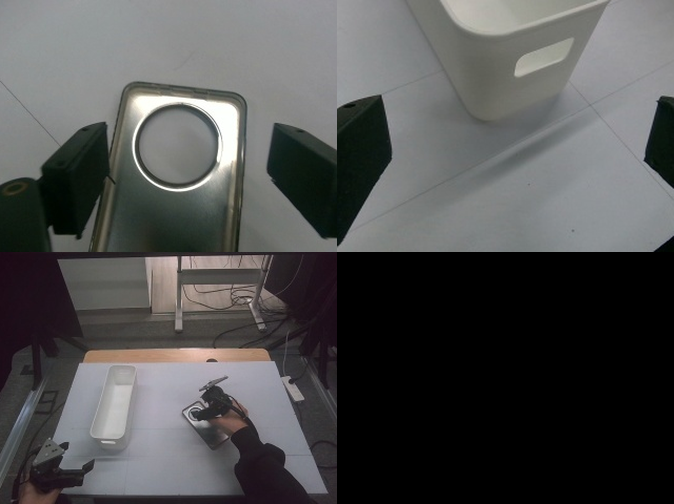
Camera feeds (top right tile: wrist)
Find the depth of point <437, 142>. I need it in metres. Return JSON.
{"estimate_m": 0.199}

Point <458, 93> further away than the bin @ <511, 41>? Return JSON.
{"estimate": true}

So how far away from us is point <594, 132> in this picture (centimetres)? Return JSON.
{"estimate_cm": 21.3}

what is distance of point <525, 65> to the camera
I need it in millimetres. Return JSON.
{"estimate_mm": 238}

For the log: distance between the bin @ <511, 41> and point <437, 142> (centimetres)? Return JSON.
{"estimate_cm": 10.1}

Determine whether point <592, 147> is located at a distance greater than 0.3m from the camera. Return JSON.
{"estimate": false}

